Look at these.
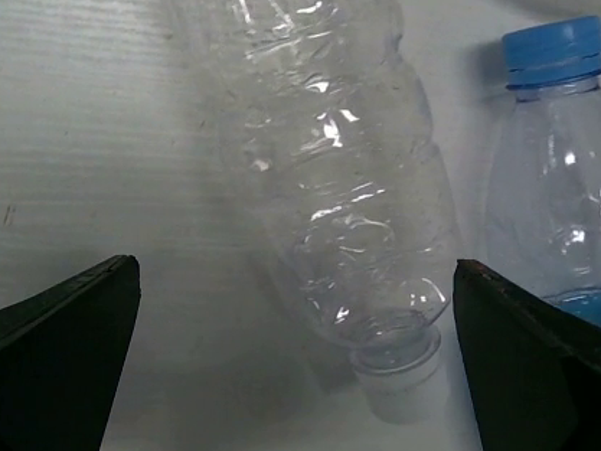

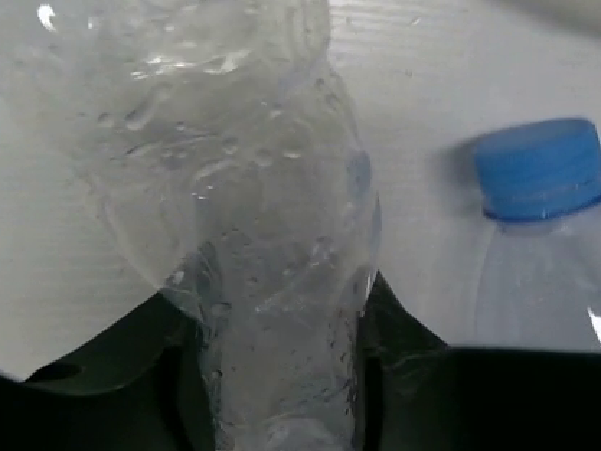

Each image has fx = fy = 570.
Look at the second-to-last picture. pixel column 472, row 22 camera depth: 21.2 centimeters.
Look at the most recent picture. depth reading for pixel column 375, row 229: 17.7 centimeters.
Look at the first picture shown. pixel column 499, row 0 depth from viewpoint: 21.3 centimeters.
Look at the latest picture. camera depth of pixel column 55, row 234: 16.8 centimeters.
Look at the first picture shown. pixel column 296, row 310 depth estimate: 21.9 centimeters.
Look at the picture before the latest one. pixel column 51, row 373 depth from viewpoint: 10.3 centimeters.
